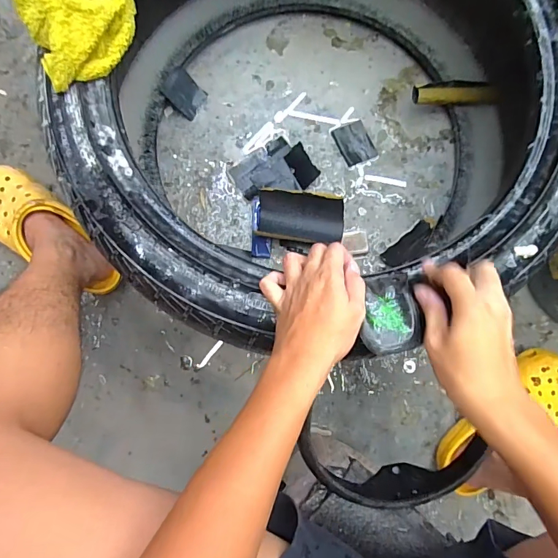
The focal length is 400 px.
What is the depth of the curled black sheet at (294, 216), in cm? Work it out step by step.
Endpoints: (258, 213), (343, 221)
True span: about 13.8 cm
Span in the image = sqrt((343 - 258)^2 + (221 - 213)^2) = 85 px
Distance from the camera = focal length * true span / span in the image = 400 * 13.8 / 85 = 64.9 cm
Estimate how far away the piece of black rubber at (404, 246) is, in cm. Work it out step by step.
Endpoints: (388, 266), (433, 227)
True span: about 9.8 cm
Span in the image = sqrt((433 - 388)^2 + (266 - 227)^2) = 60 px
Distance from the camera = focal length * true span / span in the image = 400 * 9.8 / 60 = 65.3 cm
